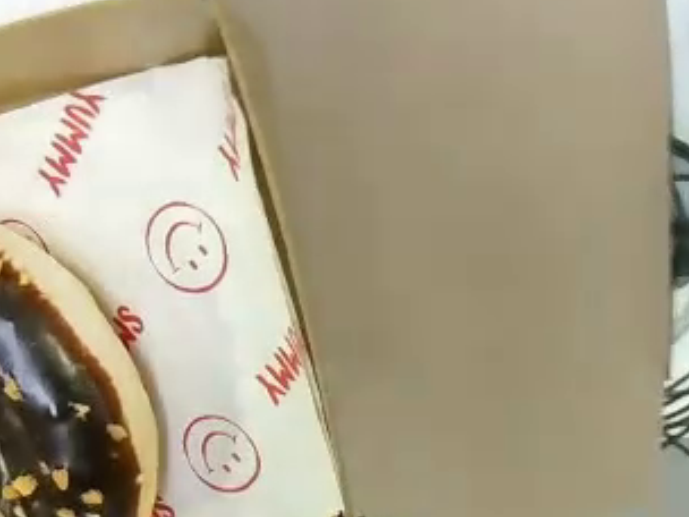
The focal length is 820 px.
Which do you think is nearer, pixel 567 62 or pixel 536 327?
pixel 567 62

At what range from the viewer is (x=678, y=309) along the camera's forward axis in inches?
23.35

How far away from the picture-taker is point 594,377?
1.579ft

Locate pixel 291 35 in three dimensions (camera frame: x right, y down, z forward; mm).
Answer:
(-26, -116, 415)

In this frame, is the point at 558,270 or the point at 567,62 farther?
the point at 558,270

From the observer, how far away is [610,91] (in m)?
0.428

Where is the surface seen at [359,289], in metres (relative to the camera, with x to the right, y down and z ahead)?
(0.008, 0.017, 0.460)

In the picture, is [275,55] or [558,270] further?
[558,270]

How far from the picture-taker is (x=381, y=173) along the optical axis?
0.440m

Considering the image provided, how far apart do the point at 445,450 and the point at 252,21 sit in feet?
0.905

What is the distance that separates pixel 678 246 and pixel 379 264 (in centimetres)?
25.6

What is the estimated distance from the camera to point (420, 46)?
1.374ft

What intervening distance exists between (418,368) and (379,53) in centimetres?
18.1

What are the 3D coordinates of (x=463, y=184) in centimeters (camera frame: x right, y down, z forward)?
(6.5, -4.0, 44.3)

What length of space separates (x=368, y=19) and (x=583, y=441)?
0.286m

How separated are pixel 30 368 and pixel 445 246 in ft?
1.105

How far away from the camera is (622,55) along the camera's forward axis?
1.383 ft

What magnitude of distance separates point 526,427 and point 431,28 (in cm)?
24.4

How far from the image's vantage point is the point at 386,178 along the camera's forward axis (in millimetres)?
440

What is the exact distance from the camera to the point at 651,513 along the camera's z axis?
0.515 metres

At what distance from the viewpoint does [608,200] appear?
0.447 metres
